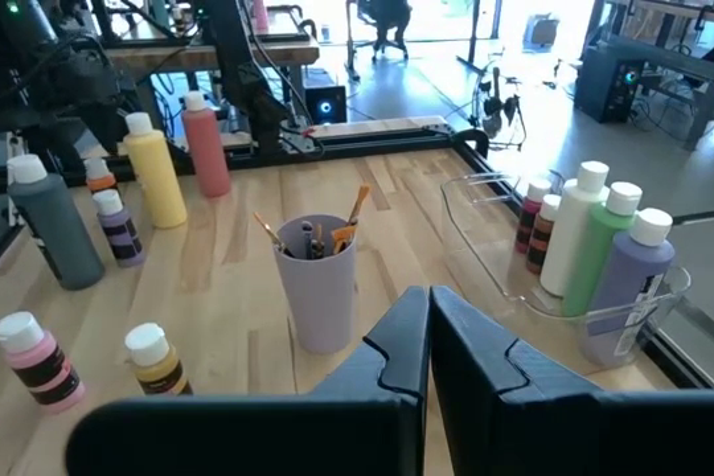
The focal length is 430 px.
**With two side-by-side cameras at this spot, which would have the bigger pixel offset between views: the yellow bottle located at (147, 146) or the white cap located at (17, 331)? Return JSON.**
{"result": "the white cap"}

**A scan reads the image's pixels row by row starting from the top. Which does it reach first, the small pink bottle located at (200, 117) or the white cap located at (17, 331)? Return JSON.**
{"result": "the small pink bottle"}

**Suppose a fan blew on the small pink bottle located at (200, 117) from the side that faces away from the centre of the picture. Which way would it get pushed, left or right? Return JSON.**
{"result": "right"}

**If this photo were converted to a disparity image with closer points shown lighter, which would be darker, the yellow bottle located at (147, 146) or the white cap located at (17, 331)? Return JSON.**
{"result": "the yellow bottle"}

